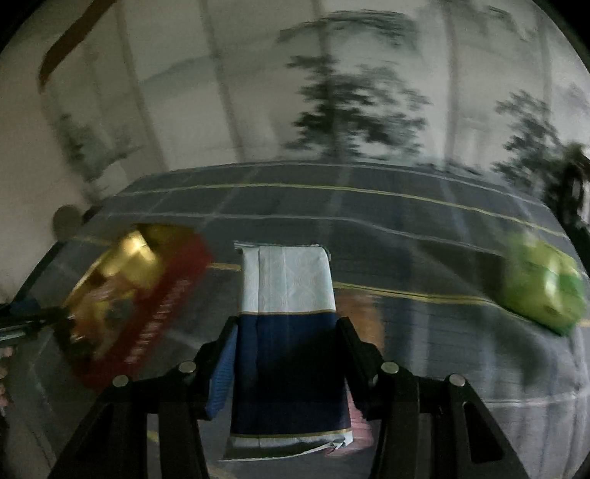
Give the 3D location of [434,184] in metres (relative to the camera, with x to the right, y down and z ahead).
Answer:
(0.279, -0.116, 0.406)

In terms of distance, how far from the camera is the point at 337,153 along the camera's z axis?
96.1cm

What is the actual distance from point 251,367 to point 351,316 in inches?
5.12

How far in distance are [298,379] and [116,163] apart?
6.388 feet

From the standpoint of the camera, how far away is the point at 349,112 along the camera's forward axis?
0.83 m

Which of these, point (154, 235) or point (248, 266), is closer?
point (248, 266)

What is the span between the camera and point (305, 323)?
109 mm

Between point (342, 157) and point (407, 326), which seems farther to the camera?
point (342, 157)

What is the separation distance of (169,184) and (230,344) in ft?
2.10

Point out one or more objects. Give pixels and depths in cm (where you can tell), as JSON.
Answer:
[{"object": "plaid-covered table", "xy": [407, 209], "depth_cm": 34.8}, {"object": "green bag", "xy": [542, 286]}, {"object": "blue-and-white snack packet", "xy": [289, 332], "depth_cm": 10.5}]

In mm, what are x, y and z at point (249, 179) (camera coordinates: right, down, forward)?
(-101, -135, 508)

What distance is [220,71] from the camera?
0.84 metres

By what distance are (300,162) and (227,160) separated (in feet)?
2.52

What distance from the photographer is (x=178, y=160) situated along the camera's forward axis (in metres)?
1.20

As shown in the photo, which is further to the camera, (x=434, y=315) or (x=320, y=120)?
(x=320, y=120)

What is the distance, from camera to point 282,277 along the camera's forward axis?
128mm

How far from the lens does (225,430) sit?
14.3 cm

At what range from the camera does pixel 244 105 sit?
94.7 cm
